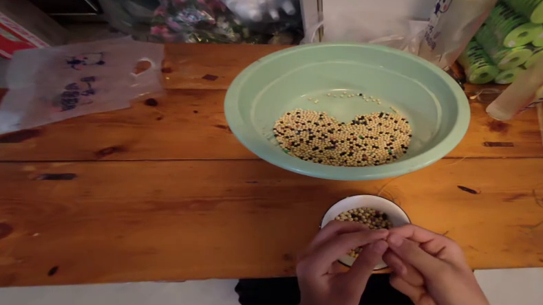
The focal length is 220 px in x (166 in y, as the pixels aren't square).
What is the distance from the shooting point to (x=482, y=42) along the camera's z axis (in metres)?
0.368

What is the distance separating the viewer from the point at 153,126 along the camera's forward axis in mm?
485

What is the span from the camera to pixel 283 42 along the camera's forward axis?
0.982 meters

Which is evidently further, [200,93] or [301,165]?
[200,93]

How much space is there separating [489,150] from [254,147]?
0.402m

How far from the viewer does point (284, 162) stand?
25.7cm

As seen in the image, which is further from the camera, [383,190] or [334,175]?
[383,190]

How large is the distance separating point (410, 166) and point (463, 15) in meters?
0.416

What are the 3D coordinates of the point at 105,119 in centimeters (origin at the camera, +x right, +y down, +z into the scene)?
(-28.9, -7.9, 52.1)

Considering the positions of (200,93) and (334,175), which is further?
(200,93)

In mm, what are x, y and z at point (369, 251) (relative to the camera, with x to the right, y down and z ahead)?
(79, 110, 162)

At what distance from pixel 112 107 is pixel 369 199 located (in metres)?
0.531

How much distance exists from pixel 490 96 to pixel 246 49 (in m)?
0.602

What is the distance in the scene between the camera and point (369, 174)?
228 millimetres

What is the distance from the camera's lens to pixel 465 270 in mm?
136

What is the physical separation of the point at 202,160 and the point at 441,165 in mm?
403

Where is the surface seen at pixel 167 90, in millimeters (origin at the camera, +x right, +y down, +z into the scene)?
(-198, -168, 541)

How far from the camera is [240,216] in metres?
0.334

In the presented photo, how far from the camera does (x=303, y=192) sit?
0.336 meters

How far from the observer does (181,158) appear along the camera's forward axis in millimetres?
427

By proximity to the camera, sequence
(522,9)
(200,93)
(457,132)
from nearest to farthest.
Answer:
(457,132) < (522,9) < (200,93)

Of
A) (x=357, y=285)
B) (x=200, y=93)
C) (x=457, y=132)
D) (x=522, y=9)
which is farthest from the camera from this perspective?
(x=200, y=93)

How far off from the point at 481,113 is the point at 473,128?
0.059m
